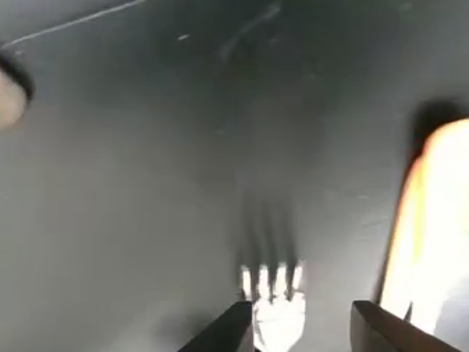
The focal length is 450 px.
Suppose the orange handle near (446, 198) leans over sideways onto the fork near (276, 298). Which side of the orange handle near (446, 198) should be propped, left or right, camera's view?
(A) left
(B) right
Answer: A
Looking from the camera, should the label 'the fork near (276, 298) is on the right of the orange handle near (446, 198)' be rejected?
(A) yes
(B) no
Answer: A
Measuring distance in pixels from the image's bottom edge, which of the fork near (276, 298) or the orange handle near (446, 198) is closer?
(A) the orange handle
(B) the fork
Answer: B
